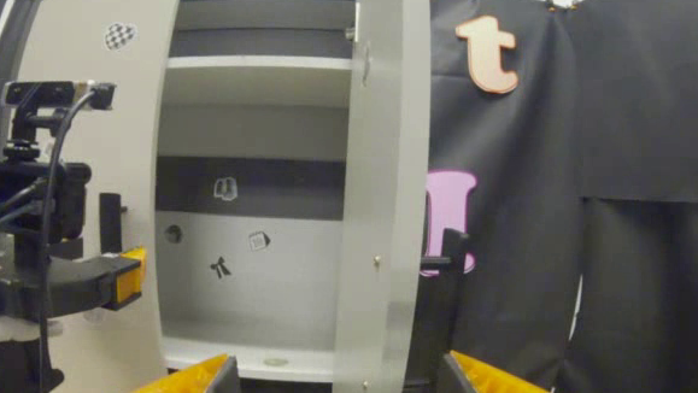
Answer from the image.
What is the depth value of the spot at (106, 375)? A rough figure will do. 43 centimetres
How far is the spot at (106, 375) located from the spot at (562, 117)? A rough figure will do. 136 centimetres
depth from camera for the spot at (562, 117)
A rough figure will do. 109 centimetres
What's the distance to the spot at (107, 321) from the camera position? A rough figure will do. 42 centimetres
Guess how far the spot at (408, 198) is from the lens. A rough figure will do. 20 centimetres
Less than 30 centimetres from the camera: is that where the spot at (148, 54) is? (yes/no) no
